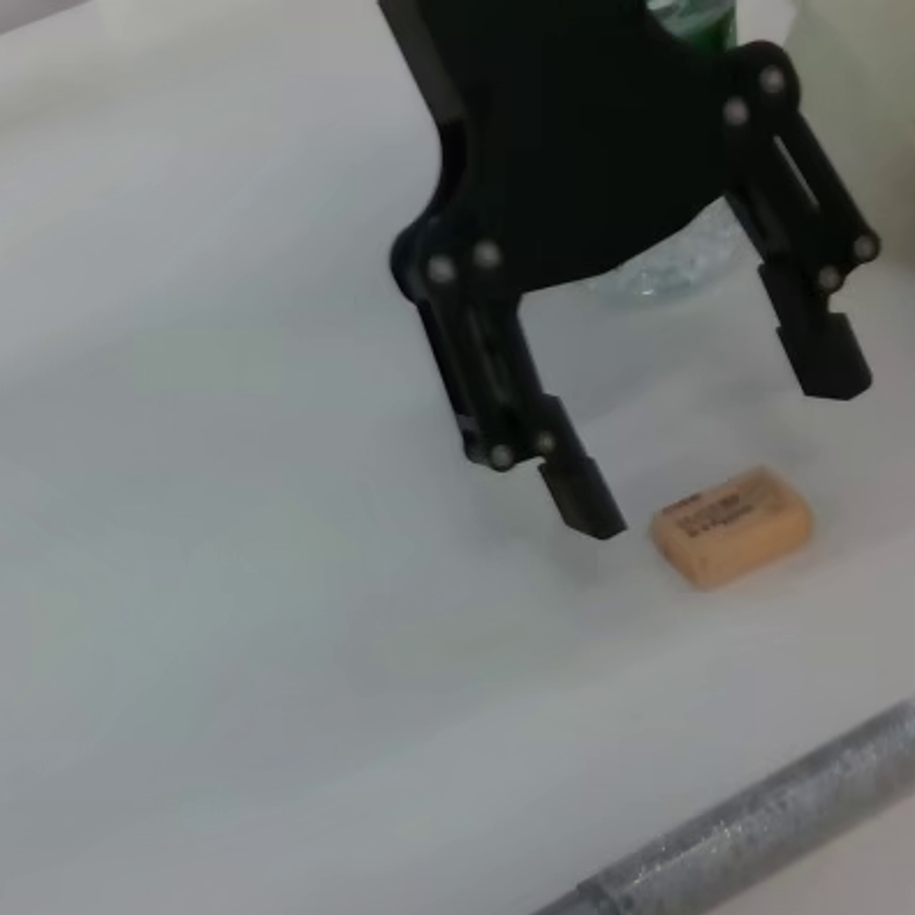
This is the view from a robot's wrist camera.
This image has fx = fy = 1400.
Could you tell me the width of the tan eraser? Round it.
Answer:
Roughly 1 inch
